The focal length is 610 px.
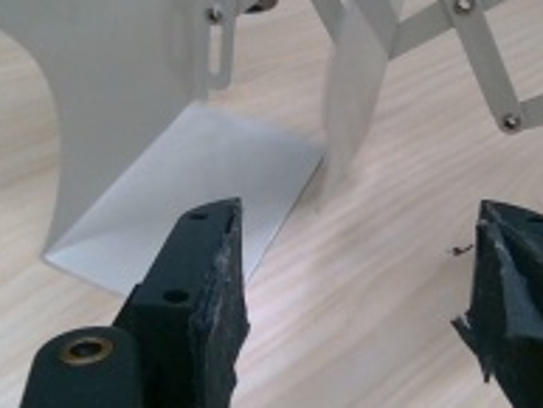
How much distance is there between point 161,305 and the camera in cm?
7.4

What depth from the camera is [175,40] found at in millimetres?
317

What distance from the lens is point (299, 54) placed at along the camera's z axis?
0.413 meters

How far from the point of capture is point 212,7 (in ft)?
1.049

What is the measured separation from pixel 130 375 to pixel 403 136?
317 mm

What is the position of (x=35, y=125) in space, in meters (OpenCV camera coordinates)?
(-0.127, -0.042, 0.338)

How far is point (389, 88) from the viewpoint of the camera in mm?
397

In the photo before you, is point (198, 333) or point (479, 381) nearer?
point (198, 333)

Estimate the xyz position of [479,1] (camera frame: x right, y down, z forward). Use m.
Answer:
(0.082, -0.079, 0.235)

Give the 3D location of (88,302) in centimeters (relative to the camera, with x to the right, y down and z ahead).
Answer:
(-7.7, 4.2, 26.2)

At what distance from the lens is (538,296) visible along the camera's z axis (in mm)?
81

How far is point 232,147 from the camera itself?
0.340 metres

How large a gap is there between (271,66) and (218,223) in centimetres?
31.8

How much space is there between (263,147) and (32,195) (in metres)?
0.121

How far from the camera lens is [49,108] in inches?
13.77

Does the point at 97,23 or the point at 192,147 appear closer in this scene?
the point at 97,23

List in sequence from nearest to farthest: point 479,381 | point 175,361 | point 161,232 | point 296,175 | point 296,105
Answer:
point 175,361, point 479,381, point 161,232, point 296,175, point 296,105

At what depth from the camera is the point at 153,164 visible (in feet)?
1.066

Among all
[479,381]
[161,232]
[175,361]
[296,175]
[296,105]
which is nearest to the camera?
[175,361]

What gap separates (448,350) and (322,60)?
22.5cm

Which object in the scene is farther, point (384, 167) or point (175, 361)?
point (384, 167)

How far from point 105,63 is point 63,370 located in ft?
0.757

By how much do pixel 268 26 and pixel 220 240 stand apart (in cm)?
36.8
